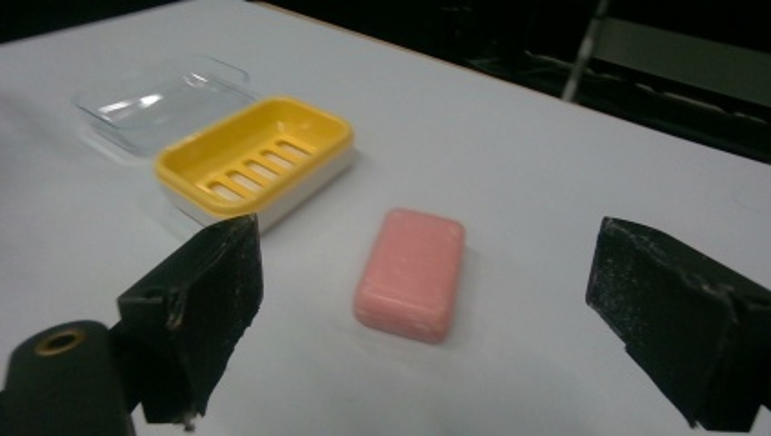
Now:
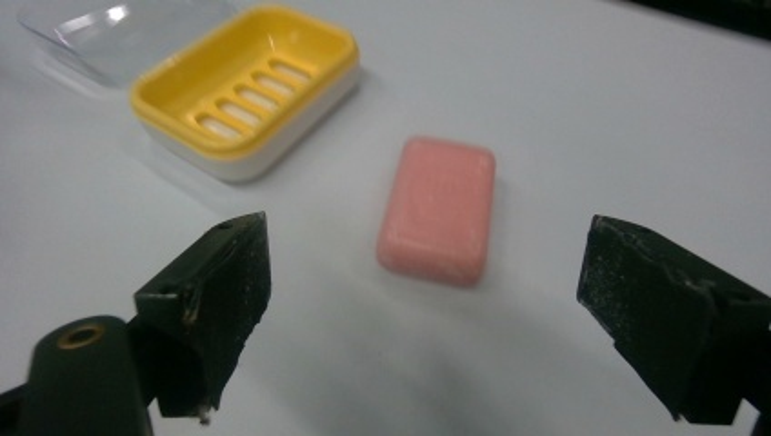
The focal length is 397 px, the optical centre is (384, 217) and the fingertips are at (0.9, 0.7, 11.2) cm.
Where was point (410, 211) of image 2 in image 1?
[385, 270]
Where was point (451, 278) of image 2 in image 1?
[420, 332]
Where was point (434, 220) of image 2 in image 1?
[406, 278]
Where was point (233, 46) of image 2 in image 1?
[247, 128]
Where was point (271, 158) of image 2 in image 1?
[269, 220]
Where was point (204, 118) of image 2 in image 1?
[215, 185]
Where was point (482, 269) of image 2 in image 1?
[449, 326]
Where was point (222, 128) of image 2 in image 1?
[229, 193]
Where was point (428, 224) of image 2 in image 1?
[400, 281]
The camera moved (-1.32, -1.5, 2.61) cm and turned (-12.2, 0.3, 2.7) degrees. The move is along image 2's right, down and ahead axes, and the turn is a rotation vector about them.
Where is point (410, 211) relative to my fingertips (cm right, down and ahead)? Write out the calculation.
Same point in image 1: (385, 270)
Lens distortion: small
Without the rotation = (385, 270) rotated by (12.2, -0.3, -2.7) degrees = (383, 185)
Disparity in x = 383 − 410 = -27 px
Pixels from centre = 383 − 384 = -1 px
Depth = (focal length × move right − pixels from centre × move ahead) / disparity = (397 × (-1.32) − (-1) × 2.61) / (-27) = (-524.04 − (-2.61)) / (-27) = -521.43 / (-27) = 19.3 cm
Right of the camera = (x − centre x) × depth / focal length = (410 − 384) × 19.3 / 397 = 1.3 cm
Down from the camera = (y − centre y) × depth / focal length = (211 − 217) × 19.3 / 397 = -0.3 cm
Offset = (right, down, depth) − fingertips = (1.3, -0.3, 19.3) − (0.9, 0.7, 11.2) = (0.4, -1.0, 8.1) cm
Between the fingers? no
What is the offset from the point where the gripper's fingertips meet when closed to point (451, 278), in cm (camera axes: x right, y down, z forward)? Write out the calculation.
Same point in image 1: (420, 332)
Lens distortion: small
Without the rotation = (420, 332) rotated by (12.2, -0.3, -2.7) degrees = (420, 243)
Disparity in y = 243 − 278 = -35 px
Pixels from centre = 243 − 217 = 26 px
Depth = (focal length × move down − pixels from centre × move ahead) / disparity = (397 × (-1.5) − 26 × 2.61) / (-35) = (-595.5 − 67.86) / (-35) = -663.36 / (-35) = 19.0 cm
Right of the camera = (x − centre x) × depth / focal length = (451 − 384) × 19.0 / 397 = 3.2 cm
Down from the camera = (y − centre y) × depth / focal length = (278 − 217) × 19.0 / 397 = 2.9 cm
Offset = (right, down, depth) − fingertips = (3.2, 2.9, 19.0) − (0.9, 0.7, 11.2) = (2.3, 2.2, 7.8) cm
Between the fingers? no
